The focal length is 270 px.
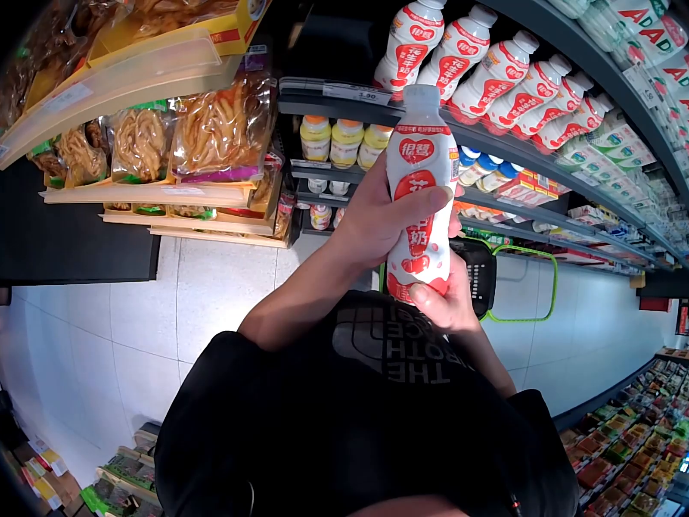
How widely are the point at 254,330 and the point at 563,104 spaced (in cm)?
56.4

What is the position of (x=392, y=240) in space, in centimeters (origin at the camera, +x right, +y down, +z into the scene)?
(4.2, -1.6, 23.0)

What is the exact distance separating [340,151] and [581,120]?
1.635ft

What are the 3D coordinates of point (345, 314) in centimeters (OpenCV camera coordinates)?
(0.1, 7.3, 34.4)

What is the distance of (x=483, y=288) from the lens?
108.1 cm

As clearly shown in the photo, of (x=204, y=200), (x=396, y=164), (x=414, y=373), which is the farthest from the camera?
(x=204, y=200)

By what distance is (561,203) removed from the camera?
71.0cm

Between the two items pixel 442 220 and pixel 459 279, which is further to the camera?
pixel 459 279

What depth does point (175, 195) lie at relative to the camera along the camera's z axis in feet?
1.449

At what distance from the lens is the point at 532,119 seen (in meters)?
0.327

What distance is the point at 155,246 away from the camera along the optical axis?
1154 mm

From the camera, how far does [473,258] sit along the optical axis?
1178 mm

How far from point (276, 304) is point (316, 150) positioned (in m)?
0.389

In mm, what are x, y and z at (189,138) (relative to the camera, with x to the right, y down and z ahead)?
(-273, -208, 369)

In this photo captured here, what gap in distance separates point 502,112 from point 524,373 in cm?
178.8

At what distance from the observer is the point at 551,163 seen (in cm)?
40.3

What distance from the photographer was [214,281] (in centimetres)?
126.3

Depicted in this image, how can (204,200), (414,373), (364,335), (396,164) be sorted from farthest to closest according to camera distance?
1. (204,200)
2. (364,335)
3. (414,373)
4. (396,164)

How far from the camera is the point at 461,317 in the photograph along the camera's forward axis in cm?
26.6

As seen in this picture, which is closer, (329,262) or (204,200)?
(329,262)

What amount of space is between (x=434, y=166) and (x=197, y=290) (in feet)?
4.416

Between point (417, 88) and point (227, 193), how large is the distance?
0.394 metres

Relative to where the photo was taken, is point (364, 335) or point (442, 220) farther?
point (364, 335)
